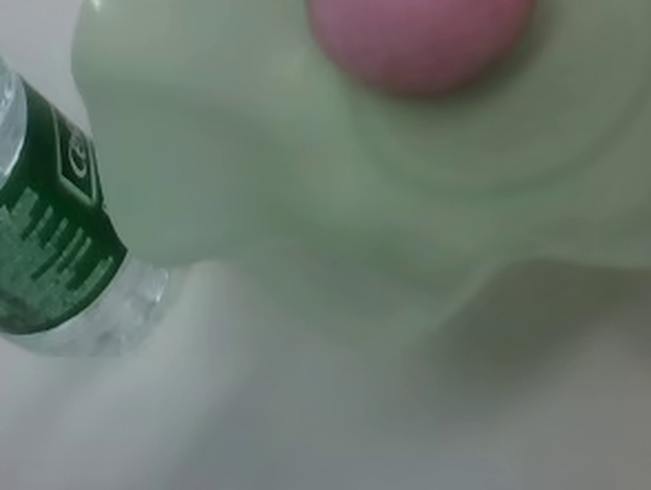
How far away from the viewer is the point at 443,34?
1.134ft

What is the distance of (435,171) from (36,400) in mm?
135

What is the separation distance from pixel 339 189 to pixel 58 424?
0.106m

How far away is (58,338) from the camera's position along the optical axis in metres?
0.375

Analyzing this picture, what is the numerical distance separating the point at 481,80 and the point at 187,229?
96 millimetres

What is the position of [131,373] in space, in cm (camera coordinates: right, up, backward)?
(-5.6, -3.7, -38.7)

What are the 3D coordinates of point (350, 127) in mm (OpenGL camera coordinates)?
(7, 34, -387)

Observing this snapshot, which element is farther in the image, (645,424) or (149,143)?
(149,143)

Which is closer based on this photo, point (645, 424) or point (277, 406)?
point (645, 424)

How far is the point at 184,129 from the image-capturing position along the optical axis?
0.373m

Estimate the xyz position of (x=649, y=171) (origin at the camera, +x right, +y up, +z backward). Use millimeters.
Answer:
(83, 19, -344)

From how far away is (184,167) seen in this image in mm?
360

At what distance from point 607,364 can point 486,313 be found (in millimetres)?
35

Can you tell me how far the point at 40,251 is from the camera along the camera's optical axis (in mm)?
343

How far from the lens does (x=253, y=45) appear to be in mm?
403

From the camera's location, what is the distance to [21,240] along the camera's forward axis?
337 mm

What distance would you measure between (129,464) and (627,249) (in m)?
0.157

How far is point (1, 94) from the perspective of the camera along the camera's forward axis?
0.324 m

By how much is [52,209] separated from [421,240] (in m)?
0.099

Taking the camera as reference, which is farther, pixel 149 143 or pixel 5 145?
pixel 149 143

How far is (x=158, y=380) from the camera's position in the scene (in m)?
0.382
